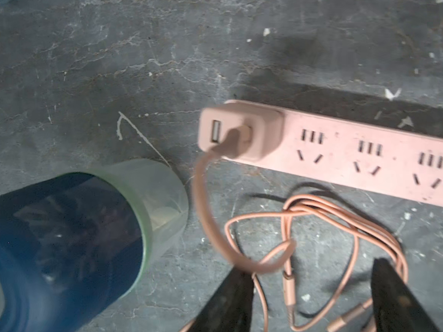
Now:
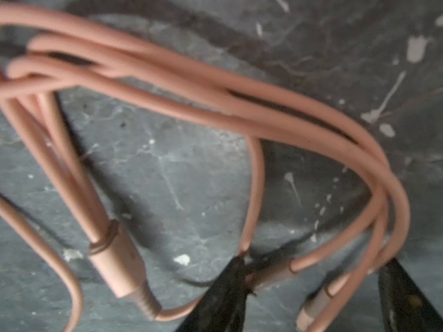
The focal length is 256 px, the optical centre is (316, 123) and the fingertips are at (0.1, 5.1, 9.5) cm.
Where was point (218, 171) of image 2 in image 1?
[338, 250]
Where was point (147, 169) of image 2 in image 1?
[311, 247]
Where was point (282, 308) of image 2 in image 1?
out of view
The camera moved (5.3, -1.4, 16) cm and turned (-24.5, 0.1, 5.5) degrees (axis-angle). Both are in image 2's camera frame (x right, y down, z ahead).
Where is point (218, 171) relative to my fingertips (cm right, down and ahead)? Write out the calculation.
Same point in image 1: (338, 250)
Lens distortion: small
Corrected for the turn = (338, 250) rotated by (24.5, -0.1, -5.5) degrees = (341, 129)
Disparity in x = 341 - 218 = 123 px
Pixels from centre = 341 - 316 = 25 px
Depth = (focal length * move right - pixels from centre * move ahead) / disparity = (256 * 5.3 - 25 * 16) / 123 = (1356.8 - 400) / 123 = 956.8 / 123 = 7.8 cm
Right of the camera = (x - centre x) * depth / focal length = (218 - 316) * 7.8 / 256 = -3.0 cm
Down from the camera = (y - centre y) * depth / focal length = (171 - 123) * 7.8 / 256 = 1.5 cm
From the fingertips = (right, down, depth) - fingertips = (-3.0, 1.5, 7.8) - (0.1, 5.1, 9.5) = (-3.1, -3.6, -1.7) cm
Between the fingers? no
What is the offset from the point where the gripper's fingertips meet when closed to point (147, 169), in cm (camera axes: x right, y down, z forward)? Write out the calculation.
Same point in image 1: (311, 247)
Lens distortion: small
Corrected for the turn = (311, 247) rotated by (24.5, -0.1, -5.5) degrees = (317, 129)
Disparity in x = 317 - 147 = 170 px
Pixels from centre = 317 - 316 = 1 px
Depth = (focal length * move right - pixels from centre * move ahead) / disparity = (256 * 5.3 - 1 * 16) / 170 = (1356.8 - 16) / 170 = 1340.8 / 170 = 7.9 cm
Right of the camera = (x - centre x) * depth / focal length = (147 - 316) * 7.9 / 256 = -5.2 cm
Down from the camera = (y - centre y) * depth / focal length = (169 - 123) * 7.9 / 256 = 1.4 cm
From the fingertips = (right, down, depth) - fingertips = (-5.2, 1.4, 7.9) - (0.1, 5.1, 9.5) = (-5.3, -3.7, -1.6) cm
Between the fingers? no
